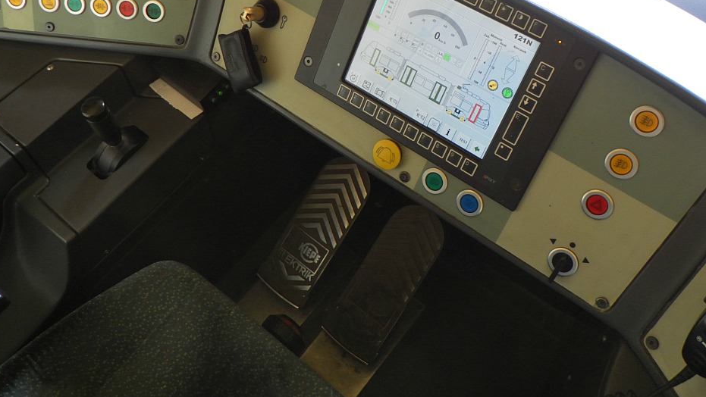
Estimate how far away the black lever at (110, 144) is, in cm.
94.7
